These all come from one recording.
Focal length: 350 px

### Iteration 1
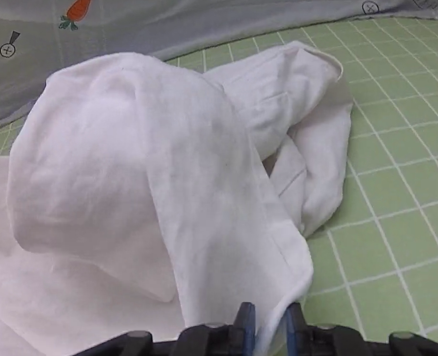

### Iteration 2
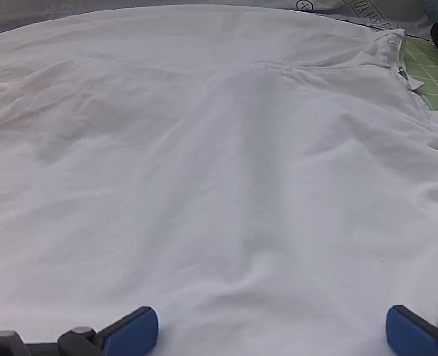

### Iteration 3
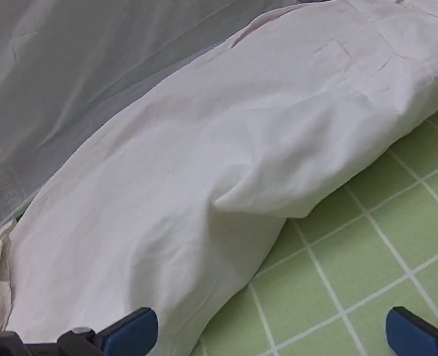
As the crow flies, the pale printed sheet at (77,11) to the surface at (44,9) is 4.4 cm.
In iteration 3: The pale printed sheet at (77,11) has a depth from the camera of 39.2 cm.
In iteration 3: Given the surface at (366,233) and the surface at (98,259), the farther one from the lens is the surface at (98,259).
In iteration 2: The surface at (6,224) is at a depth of 20.9 cm.
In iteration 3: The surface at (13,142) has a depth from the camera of 46.0 cm.
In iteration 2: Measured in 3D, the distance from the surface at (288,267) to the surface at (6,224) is 18.5 cm.
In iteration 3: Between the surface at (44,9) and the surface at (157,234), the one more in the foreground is the surface at (157,234).
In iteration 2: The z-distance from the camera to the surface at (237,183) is 22.2 cm.
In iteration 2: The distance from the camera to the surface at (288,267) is 17.3 cm.
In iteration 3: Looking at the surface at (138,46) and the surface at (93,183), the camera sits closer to the surface at (93,183).
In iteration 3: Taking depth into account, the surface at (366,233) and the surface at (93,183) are 25.7 cm apart.
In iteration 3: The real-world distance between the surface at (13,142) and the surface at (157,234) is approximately 39.3 cm.
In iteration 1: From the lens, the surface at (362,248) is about 23.0 cm away.
